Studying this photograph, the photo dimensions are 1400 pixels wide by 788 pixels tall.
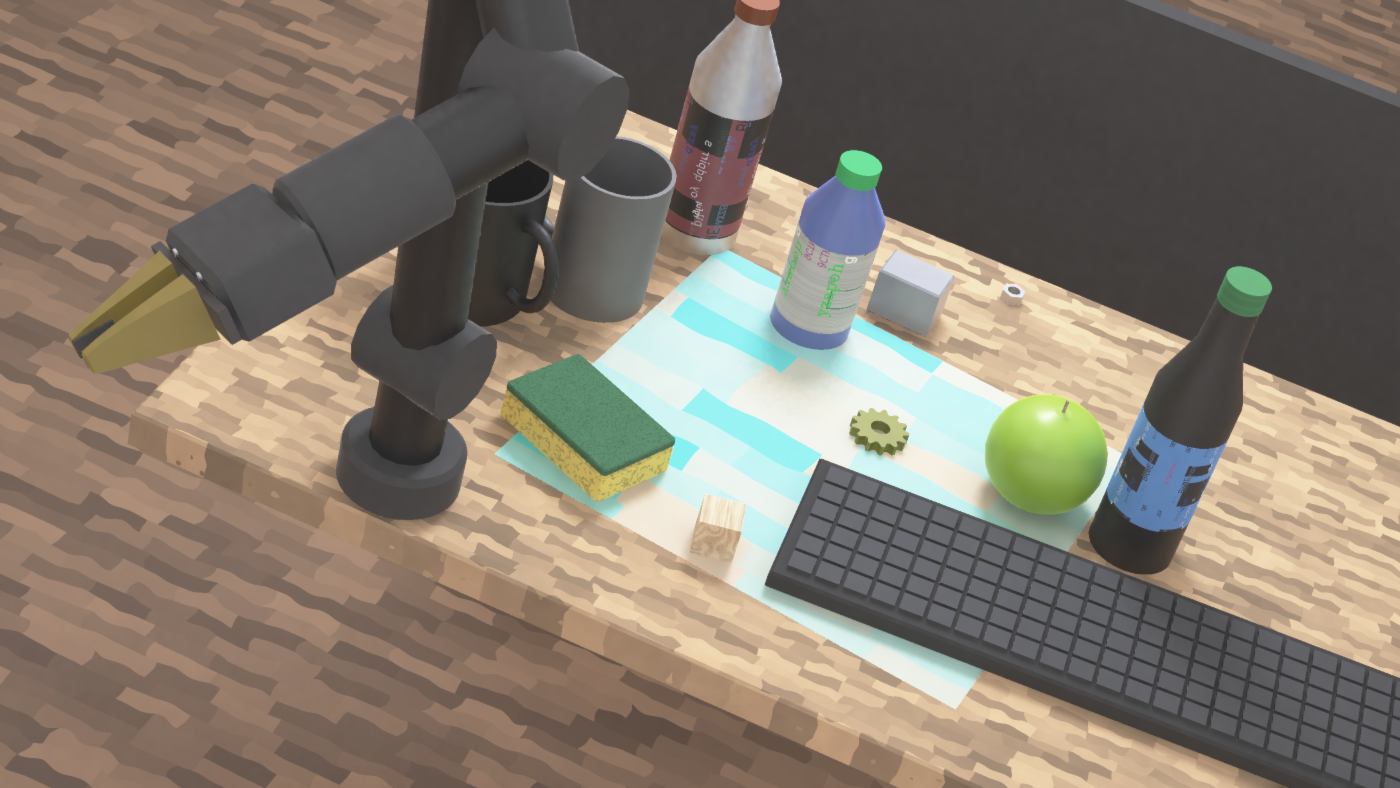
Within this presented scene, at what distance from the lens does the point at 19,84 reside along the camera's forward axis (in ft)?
10.05

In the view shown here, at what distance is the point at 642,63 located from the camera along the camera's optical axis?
2253mm

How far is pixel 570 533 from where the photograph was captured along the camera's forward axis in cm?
164.4

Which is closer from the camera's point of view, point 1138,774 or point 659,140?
point 1138,774

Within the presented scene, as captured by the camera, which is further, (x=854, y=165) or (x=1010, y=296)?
(x=1010, y=296)

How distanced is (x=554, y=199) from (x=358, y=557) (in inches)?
29.85

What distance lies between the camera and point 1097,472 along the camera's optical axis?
173.1cm

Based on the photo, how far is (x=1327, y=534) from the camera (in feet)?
5.98

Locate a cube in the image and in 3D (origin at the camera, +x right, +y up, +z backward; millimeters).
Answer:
(718, 528), at (12, -86, -1640)

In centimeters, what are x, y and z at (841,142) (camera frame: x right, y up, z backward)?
(12.3, 21.8, -222.4)

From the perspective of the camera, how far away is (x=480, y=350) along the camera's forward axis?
1.56 meters

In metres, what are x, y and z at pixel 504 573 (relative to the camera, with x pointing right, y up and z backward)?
(-0.122, -0.112, -1.602)

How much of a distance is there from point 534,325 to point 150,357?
1.875ft

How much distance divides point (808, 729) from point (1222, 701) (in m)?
0.27

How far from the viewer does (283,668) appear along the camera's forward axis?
243.8cm

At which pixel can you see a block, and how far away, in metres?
[910,293], 1.880 metres

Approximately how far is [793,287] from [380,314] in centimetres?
38.1

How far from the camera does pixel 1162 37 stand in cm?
206.4
